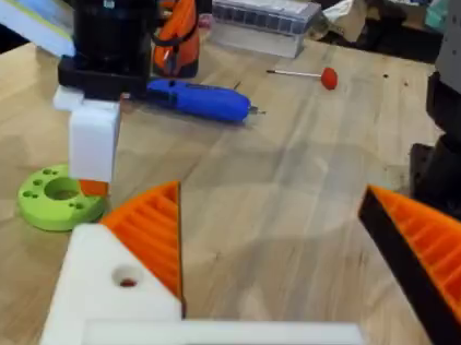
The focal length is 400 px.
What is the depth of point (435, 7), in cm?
154.9
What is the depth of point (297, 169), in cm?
49.5
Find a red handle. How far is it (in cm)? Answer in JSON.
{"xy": [330, 79], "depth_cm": 69.4}
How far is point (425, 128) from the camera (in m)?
0.602
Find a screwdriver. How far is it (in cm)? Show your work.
Position in the image: (198, 98)
Edges: (195, 116), (201, 85)
Span in pixels = sqrt((201 - 195)**2 + (116 - 85)**2) = 32 px
True span ~ 4.4 cm
Distance = focal length * true span / span in pixels = 400 * 4.4 / 32 = 55.0 cm
